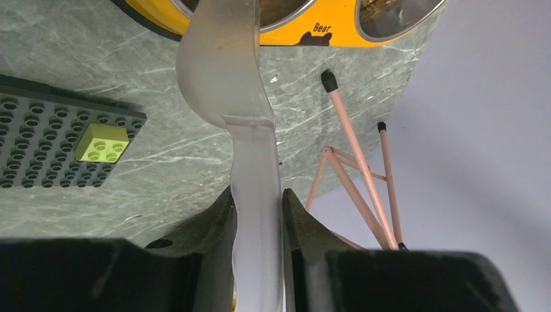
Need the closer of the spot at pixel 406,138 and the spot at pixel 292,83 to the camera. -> The spot at pixel 292,83.
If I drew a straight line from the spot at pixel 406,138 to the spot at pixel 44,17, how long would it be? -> 26.5 inches.
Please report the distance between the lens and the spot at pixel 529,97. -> 13.9 inches.
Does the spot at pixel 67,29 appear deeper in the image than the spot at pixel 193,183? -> No.
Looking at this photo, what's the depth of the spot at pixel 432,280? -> 1.2 inches.
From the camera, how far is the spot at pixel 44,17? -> 7.5 inches.
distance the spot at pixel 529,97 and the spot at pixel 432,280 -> 17.9 inches.
